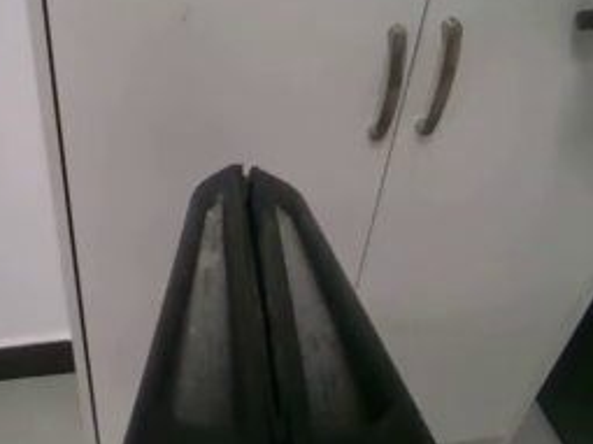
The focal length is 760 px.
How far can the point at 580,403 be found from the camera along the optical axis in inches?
42.05

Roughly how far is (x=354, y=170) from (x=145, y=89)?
18.5cm

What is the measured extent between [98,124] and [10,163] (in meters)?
0.399

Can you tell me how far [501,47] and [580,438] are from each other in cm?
70.7

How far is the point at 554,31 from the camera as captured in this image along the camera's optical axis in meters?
0.554

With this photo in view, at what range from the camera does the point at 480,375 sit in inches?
33.83

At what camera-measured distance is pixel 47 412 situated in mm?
1044

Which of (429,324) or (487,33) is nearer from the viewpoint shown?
(487,33)

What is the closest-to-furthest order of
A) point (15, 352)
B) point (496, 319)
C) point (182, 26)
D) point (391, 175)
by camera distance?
point (182, 26), point (391, 175), point (496, 319), point (15, 352)

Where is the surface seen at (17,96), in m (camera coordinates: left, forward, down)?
(0.293, 0.769, -0.132)

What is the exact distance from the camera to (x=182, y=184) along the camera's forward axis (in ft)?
1.782

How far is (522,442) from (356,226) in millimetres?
636

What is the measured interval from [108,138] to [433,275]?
1.124 ft

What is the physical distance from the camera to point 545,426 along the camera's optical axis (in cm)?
115.3

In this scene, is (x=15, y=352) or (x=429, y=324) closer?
(x=429, y=324)

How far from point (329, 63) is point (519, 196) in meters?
0.237

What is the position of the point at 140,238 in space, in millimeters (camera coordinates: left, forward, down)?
(118, 566, 12)

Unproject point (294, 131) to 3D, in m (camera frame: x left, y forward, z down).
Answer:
(0.003, 0.544, -0.064)

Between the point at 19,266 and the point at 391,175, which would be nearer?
the point at 391,175

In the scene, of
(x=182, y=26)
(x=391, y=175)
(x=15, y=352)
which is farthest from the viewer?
(x=15, y=352)

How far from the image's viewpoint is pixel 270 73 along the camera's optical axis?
0.503 metres

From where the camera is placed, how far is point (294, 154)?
1.836 feet

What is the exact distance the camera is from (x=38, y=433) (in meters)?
1.020
